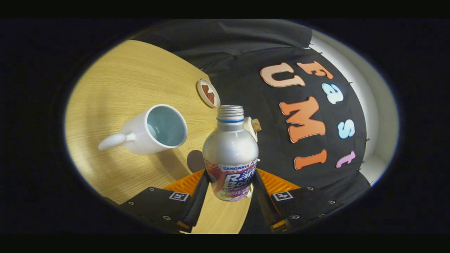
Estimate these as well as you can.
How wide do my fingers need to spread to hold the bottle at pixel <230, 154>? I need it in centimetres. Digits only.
6.0

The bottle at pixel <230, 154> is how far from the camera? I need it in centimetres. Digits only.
10.4

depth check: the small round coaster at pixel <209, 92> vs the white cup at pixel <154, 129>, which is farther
small round coaster

